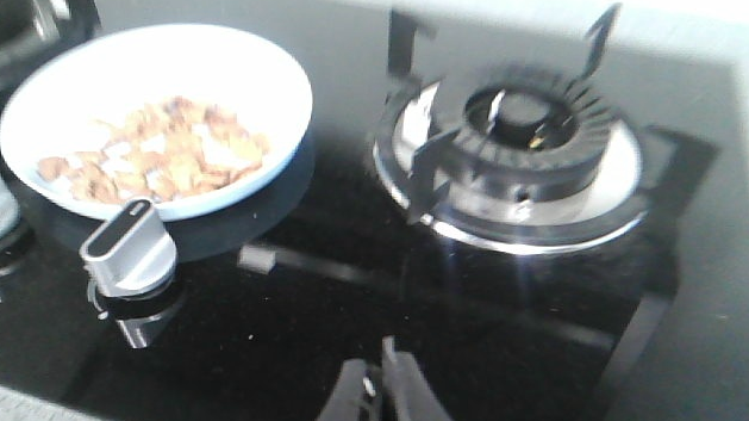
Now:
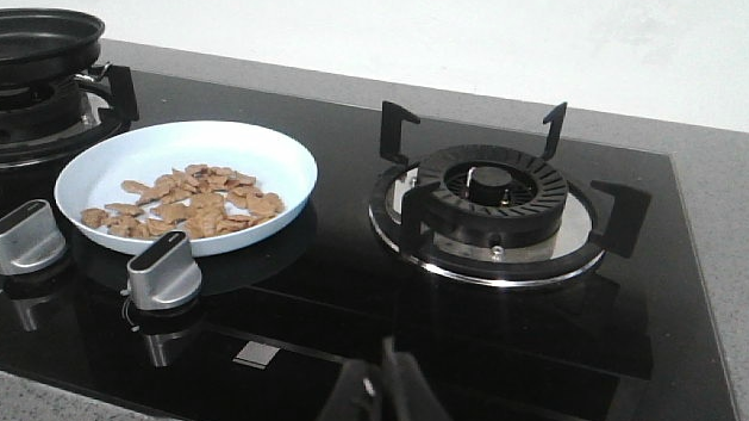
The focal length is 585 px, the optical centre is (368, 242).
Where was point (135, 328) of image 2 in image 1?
[103, 315]
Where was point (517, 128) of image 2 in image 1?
[552, 25]
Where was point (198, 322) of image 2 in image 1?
[175, 305]
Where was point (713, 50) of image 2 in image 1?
out of view
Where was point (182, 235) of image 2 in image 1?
[147, 205]
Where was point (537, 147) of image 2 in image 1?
[577, 57]
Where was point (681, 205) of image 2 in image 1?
[743, 134]
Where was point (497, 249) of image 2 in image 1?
[523, 205]
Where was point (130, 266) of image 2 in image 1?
[86, 251]
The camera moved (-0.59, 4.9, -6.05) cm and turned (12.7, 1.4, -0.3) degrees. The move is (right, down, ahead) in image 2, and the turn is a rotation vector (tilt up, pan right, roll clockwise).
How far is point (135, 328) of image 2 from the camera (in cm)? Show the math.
Match in image 1: (103, 315)
Lens distortion: small
Corrected for the turn = (103, 315) rotated by (-12.7, -1.4, 0.3) degrees = (70, 453)
Disparity in y = 453 - 328 = 125 px
Pixels from centre = 453 - 242 = 211 px
Depth = (focal length * move down - pixels from centre * move ahead) / disparity = (585 * 4.9 - 211 * (-6.05)) / 125 = (2866.5 - (-1276.55)) / 125 = 4143.05 / 125 = 33.1 cm
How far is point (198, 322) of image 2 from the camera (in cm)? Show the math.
Match in image 1: (175, 305)
Lens distortion: small
Corrected for the turn = (175, 305) rotated by (-12.7, -1.4, 0.3) degrees = (148, 442)
Disparity in y = 442 - 322 = 120 px
Pixels from centre = 442 - 242 = 200 px
Depth = (focal length * move down - pixels from centre * move ahead) / disparity = (585 * 4.9 - 200 * (-6.05)) / 120 = (2866.5 - (-1210)) / 120 = 4076.5 / 120 = 34.0 cm
